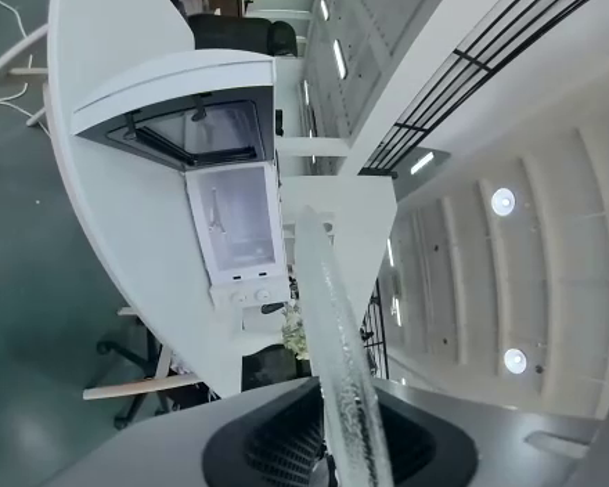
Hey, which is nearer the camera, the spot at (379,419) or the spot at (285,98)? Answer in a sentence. Of the spot at (379,419) and the spot at (285,98), the shallower in depth is the spot at (379,419).
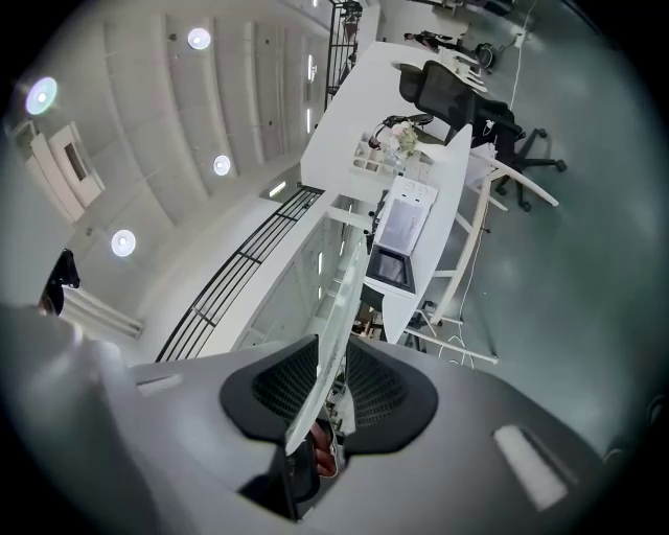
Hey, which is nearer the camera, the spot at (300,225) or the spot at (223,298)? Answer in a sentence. Of the spot at (300,225) and the spot at (223,298), the shallower in depth is the spot at (223,298).
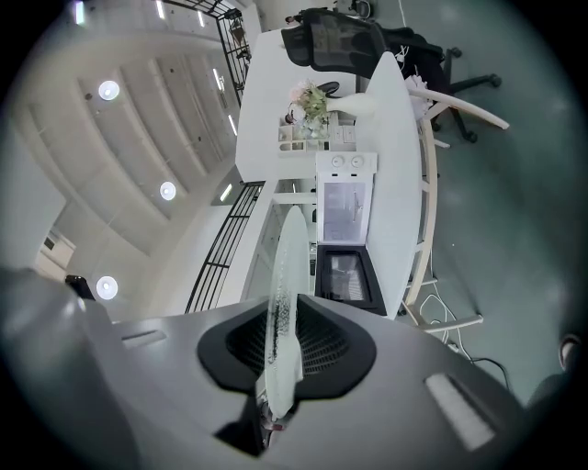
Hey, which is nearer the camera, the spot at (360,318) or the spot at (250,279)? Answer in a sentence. Of the spot at (360,318) and the spot at (250,279), the shallower in depth is the spot at (360,318).
